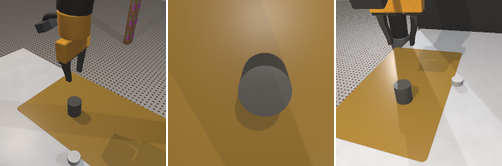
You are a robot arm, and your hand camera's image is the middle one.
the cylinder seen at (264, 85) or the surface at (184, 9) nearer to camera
the cylinder seen at (264, 85)
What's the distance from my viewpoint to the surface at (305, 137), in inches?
11.7 in
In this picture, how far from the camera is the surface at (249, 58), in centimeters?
27.3 cm
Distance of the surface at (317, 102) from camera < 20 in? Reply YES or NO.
YES
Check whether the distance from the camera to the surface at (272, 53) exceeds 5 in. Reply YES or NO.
YES
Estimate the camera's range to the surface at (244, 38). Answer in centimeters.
26.8 cm
